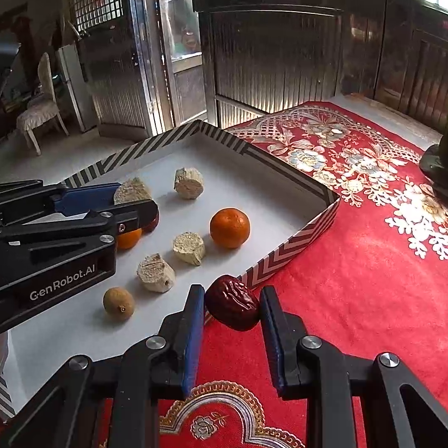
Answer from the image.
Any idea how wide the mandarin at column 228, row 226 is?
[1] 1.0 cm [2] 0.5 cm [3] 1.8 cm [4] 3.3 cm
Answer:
4
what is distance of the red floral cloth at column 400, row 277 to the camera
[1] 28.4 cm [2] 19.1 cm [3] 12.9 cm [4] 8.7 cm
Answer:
2
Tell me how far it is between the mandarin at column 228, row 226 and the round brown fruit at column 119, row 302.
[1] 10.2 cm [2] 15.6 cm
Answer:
1
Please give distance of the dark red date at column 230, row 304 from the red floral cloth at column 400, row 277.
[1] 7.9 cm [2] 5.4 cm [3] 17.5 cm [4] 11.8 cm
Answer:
3
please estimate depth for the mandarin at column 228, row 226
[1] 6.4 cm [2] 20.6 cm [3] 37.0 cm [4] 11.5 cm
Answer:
2
